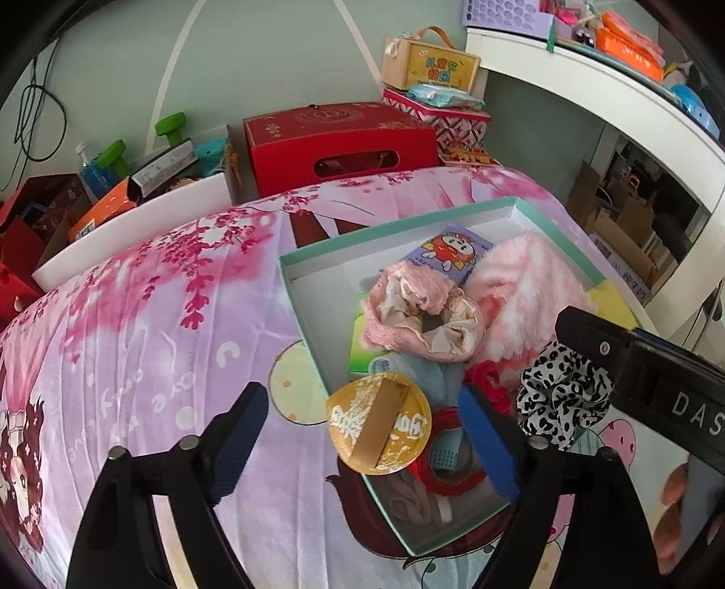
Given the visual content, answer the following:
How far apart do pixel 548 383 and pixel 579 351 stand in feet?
0.127

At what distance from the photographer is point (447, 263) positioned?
22.4 cm

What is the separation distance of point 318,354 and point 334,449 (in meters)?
0.069

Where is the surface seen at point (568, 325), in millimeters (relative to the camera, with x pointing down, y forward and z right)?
(6, 104, 97)

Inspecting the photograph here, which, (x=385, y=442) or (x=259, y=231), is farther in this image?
(x=259, y=231)

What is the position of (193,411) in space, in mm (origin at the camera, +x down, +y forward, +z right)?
(72, 167, -122)

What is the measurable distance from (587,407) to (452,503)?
97 mm

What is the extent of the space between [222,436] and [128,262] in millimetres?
326

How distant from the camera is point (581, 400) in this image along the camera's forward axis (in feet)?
0.360

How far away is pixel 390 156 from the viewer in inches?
16.82

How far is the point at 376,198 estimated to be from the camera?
0.314m

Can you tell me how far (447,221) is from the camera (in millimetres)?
269

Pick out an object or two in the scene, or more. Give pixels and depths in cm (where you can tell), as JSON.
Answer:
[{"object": "pink frilly cloth", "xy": [421, 312], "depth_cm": 16.7}, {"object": "round gold puff", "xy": [379, 423], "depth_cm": 12.2}, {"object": "fluffy pink towel", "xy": [525, 295], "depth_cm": 15.6}, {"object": "green box", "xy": [290, 290]}, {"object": "spotted scrunchie", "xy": [561, 399], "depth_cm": 11.9}]

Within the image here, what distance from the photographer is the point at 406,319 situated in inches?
6.20

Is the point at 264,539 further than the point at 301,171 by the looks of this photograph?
No

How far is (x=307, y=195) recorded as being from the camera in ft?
1.047

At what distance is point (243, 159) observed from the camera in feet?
1.604

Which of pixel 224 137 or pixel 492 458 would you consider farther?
pixel 224 137
